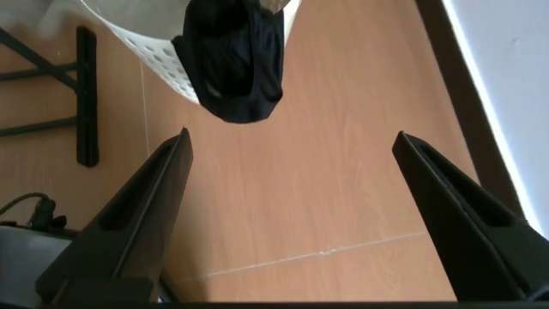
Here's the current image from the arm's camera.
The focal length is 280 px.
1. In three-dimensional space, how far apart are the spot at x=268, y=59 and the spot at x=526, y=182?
61.2 cm
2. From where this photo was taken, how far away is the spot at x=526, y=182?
59.8 cm
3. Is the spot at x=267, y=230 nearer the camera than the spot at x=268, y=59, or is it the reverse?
the spot at x=268, y=59
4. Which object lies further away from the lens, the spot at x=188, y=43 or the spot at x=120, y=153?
the spot at x=120, y=153
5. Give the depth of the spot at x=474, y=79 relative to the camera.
68.0 cm
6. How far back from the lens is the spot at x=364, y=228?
67.0 cm
